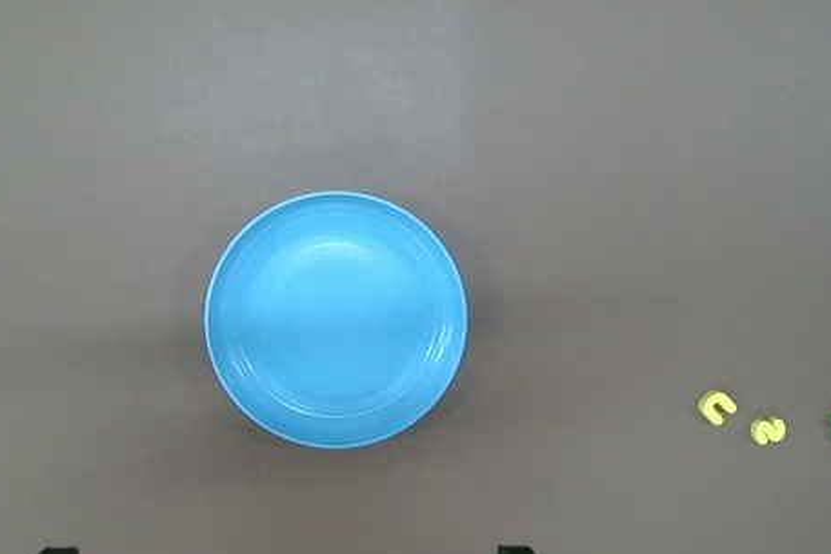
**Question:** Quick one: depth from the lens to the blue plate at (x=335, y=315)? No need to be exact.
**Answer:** about 0.55 meters

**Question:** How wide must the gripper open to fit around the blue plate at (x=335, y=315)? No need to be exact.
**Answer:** about 0.20 meters

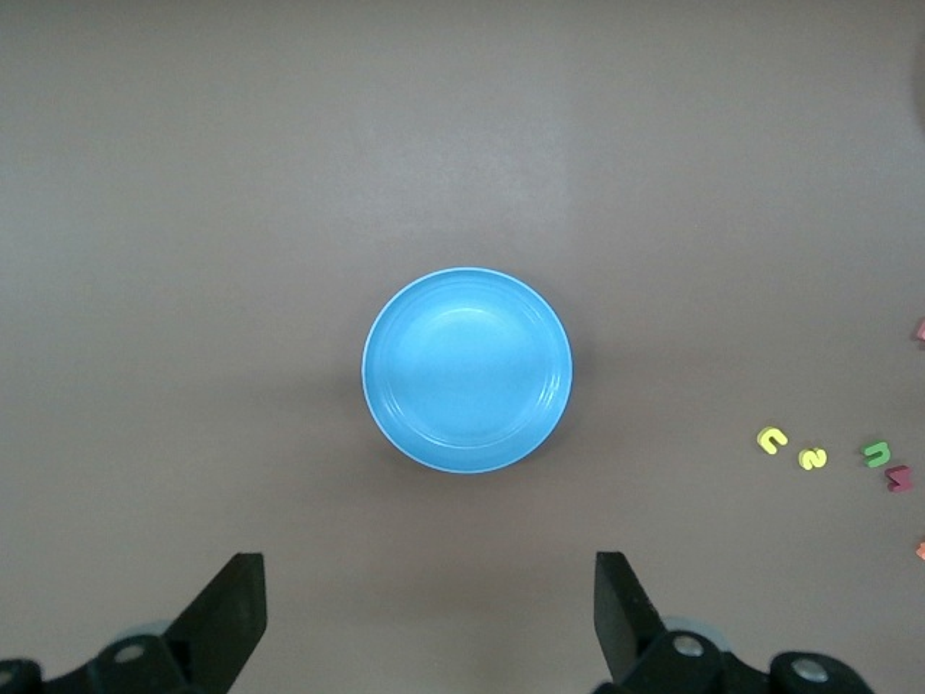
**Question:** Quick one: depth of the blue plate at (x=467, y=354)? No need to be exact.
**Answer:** about 0.54 meters

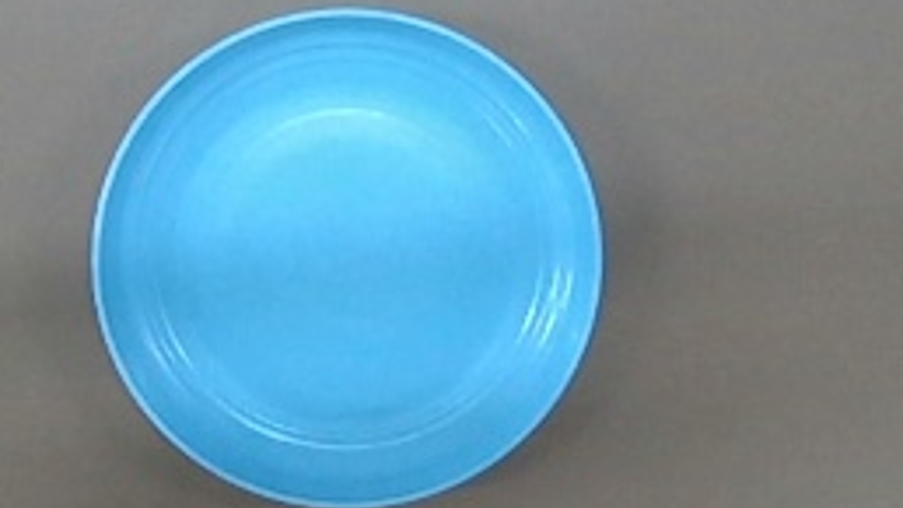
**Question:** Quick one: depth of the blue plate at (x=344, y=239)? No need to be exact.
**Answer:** about 0.54 meters

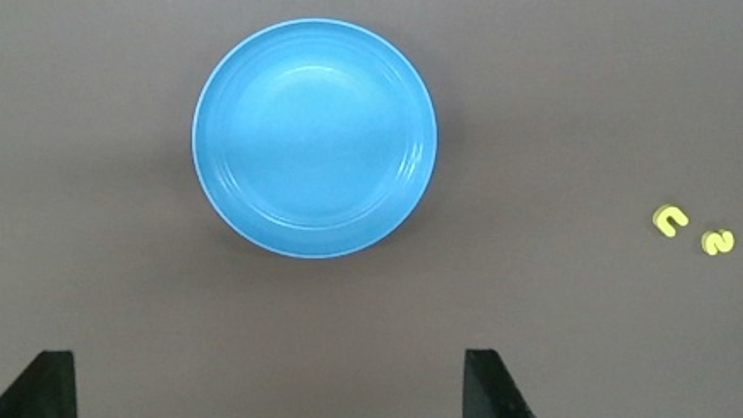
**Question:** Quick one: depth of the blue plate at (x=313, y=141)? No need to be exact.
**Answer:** about 0.55 meters

